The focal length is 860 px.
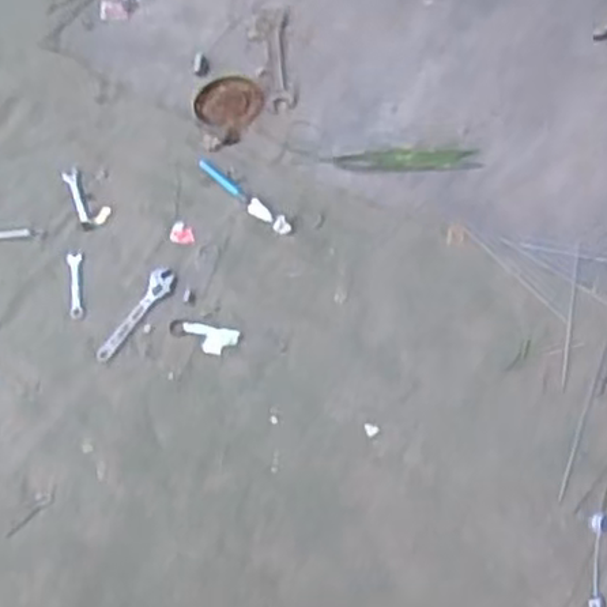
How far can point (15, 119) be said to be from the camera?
1.84 m

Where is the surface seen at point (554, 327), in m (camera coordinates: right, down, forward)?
(0.399, 0.036, 1.344)

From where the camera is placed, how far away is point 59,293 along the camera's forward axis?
5.202ft

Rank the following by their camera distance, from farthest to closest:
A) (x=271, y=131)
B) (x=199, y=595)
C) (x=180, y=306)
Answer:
(x=271, y=131) → (x=180, y=306) → (x=199, y=595)

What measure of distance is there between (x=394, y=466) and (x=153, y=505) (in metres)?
0.36

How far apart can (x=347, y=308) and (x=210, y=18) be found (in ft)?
2.48

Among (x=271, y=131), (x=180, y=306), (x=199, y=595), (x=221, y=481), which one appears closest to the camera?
(x=199, y=595)

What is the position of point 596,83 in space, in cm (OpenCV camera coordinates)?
(55.0, -40.8, 162.7)

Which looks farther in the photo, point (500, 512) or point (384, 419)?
point (384, 419)

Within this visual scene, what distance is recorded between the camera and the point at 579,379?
4.151 feet

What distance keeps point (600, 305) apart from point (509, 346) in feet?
0.53

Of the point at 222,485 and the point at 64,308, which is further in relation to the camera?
the point at 64,308

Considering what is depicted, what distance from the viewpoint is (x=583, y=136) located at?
5.163ft

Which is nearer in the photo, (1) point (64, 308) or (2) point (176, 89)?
(1) point (64, 308)

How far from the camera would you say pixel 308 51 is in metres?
1.82

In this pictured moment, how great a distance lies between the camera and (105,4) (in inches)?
78.25

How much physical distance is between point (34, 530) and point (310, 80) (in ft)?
3.20

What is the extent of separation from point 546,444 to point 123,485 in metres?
0.64

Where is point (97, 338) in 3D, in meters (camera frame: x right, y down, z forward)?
(-0.334, 0.066, 1.526)

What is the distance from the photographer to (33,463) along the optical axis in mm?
1398

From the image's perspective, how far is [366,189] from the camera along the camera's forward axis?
1580 mm

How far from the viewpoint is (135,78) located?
74.40 inches

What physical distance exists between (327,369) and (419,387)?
154 millimetres
